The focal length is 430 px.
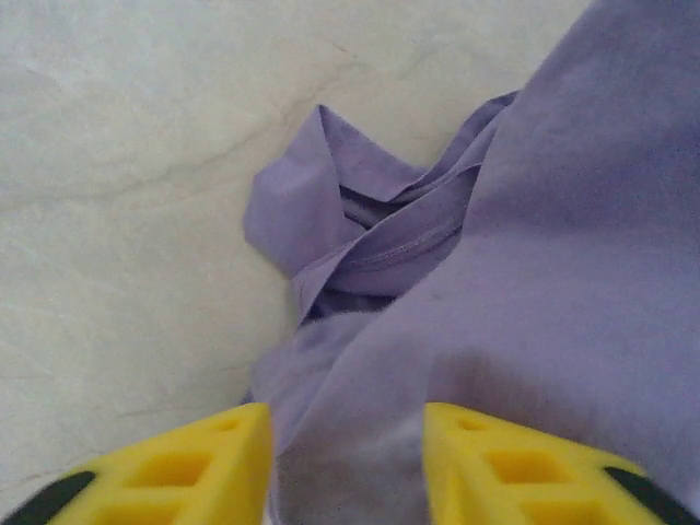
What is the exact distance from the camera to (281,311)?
219 mm

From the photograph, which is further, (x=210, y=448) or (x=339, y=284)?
(x=339, y=284)

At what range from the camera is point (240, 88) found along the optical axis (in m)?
0.24

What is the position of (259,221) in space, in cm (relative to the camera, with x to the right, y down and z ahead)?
(-4.2, -2.1, 21.6)

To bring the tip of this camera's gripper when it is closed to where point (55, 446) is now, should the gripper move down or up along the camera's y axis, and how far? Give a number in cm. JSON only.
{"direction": "down", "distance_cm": 4.2}

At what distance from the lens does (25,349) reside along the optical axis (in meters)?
0.18

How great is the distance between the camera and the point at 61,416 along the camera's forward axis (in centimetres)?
18.2

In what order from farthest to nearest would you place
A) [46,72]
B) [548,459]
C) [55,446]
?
[46,72] > [55,446] > [548,459]

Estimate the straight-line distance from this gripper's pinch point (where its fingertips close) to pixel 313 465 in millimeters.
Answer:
19

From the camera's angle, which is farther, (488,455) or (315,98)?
(315,98)

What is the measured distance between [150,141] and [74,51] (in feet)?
0.21

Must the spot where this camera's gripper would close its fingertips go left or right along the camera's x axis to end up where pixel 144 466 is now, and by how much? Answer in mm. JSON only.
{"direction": "left", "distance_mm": 33}

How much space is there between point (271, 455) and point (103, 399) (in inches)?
5.15

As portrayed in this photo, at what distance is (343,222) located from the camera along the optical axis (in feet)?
0.69

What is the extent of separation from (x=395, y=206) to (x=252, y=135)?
0.293 feet

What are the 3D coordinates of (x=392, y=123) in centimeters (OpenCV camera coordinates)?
(3.0, -8.8, 26.8)

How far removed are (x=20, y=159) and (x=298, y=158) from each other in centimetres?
13.3

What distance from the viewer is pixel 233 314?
212mm

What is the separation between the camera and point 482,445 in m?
0.07

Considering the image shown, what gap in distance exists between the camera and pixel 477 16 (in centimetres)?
31.3

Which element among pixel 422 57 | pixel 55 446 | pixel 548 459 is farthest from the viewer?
pixel 422 57

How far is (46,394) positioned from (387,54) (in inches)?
10.56

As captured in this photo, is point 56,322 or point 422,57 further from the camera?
point 422,57

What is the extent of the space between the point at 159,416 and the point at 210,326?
0.149ft

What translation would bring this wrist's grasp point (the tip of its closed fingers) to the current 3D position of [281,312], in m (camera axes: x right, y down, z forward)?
(-0.032, -0.011, 0.126)

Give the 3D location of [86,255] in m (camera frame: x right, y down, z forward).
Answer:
(-0.121, -0.004, 0.201)

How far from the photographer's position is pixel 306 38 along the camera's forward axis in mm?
267
